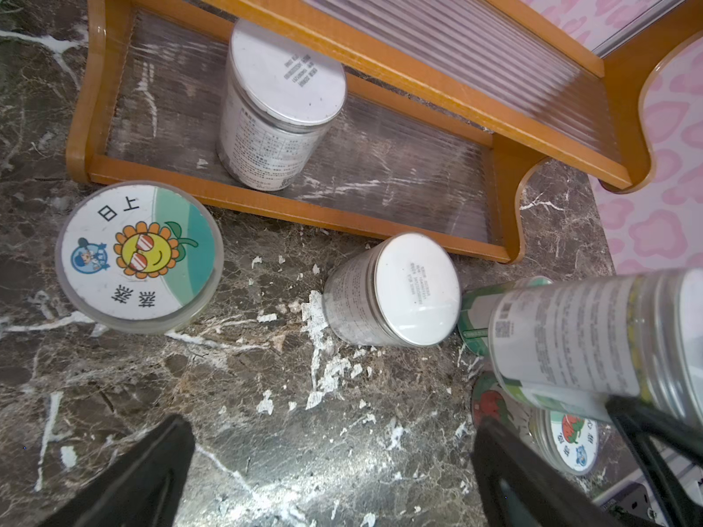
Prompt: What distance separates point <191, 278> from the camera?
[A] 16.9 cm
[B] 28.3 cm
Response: [A] 16.9 cm

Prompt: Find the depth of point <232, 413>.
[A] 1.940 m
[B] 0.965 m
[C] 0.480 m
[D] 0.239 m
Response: [D] 0.239 m

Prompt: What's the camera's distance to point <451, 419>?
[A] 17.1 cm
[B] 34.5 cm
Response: [B] 34.5 cm

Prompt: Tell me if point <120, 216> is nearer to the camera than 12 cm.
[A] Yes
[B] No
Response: [B] No

